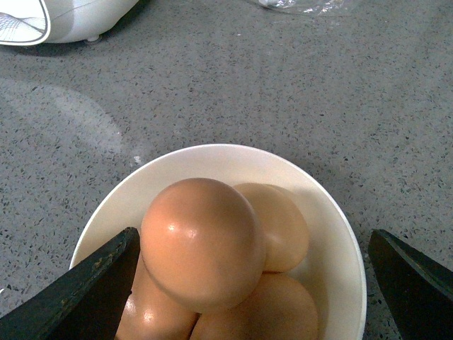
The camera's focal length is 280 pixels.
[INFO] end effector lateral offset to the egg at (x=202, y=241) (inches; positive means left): +0.6
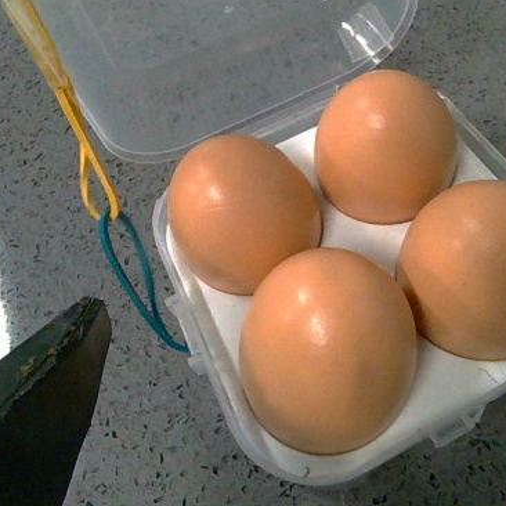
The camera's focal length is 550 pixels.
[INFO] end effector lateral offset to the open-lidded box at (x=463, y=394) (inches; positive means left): -1.3
